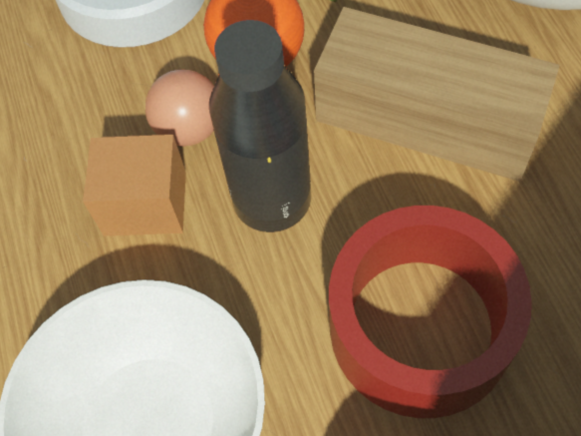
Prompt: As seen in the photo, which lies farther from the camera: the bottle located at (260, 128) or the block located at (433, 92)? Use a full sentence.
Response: Of the bottle located at (260, 128) and the block located at (433, 92), the one sitting further away is the block.

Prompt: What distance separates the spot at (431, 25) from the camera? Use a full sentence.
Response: The distance from the camera to the spot at (431, 25) is 526 millimetres.

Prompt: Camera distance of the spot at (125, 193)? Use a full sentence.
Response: From the lens, the spot at (125, 193) is about 430 millimetres away.

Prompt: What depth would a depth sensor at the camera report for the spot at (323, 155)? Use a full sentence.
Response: Judging by eye, the spot at (323, 155) is 484 millimetres from the camera.

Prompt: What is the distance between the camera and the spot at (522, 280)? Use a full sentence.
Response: Seen from the camera, the spot at (522, 280) lies at a depth of 389 millimetres.

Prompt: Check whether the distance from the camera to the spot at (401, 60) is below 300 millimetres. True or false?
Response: False

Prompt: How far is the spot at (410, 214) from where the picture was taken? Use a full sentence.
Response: Looking through the camera, the spot at (410, 214) is about 409 millimetres away.

